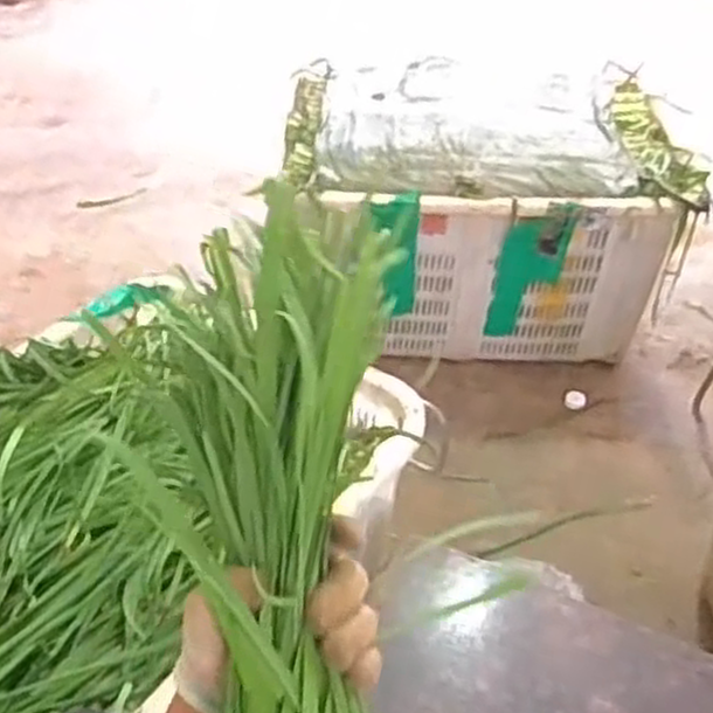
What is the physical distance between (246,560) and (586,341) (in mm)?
1205

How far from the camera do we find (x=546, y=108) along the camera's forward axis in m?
1.524

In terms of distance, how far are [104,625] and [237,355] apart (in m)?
0.445

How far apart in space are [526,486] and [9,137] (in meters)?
1.901

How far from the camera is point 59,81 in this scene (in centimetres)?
270.3

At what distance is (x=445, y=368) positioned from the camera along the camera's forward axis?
1597 mm

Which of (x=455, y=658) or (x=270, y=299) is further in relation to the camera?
(x=455, y=658)

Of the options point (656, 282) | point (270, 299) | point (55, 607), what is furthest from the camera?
point (656, 282)

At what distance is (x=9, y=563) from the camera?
0.856 meters

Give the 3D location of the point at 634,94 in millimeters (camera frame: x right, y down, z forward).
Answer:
(480, -461, 1593)

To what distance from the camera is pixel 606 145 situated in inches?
56.31

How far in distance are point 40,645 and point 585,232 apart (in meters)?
1.004

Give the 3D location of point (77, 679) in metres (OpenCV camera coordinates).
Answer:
(-0.252, 0.290, 0.769)

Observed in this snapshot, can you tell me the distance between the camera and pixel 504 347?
1580 millimetres

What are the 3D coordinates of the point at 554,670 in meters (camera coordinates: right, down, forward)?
(0.184, 0.298, 0.853)

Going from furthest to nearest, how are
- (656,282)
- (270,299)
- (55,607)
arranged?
(656,282) → (55,607) → (270,299)

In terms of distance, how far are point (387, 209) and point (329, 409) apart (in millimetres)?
943

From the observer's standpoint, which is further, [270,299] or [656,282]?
[656,282]

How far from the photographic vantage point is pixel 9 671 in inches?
29.98

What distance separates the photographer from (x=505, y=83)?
1593 mm

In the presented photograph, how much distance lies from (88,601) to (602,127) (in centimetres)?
110.8

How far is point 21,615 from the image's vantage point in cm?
80.8
